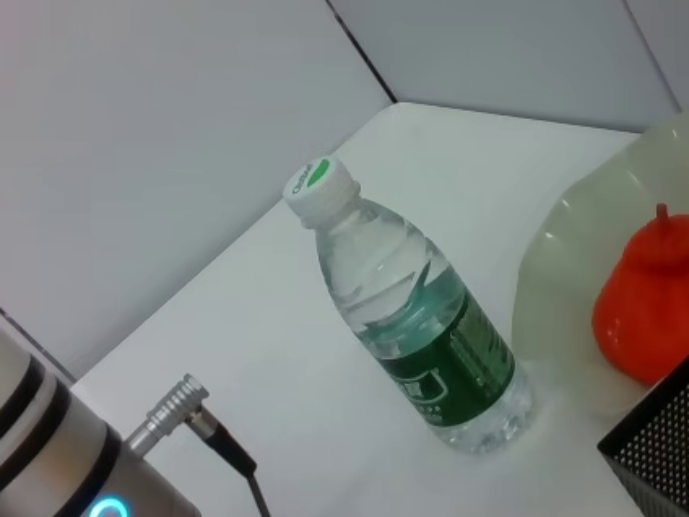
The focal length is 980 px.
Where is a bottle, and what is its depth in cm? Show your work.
Pixel: (405, 301)
Endpoints: (359, 339), (452, 269)
Apparent size = √((452 − 359)² + (339 − 269)²) = 116 px
Physical size ≈ 5.8 cm
Depth = focal length × physical size ÷ apparent size = 980 × 5.8 ÷ 116 = 49.0 cm
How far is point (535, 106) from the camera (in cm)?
77.5
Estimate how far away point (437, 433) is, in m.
0.521
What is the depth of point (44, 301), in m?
0.873
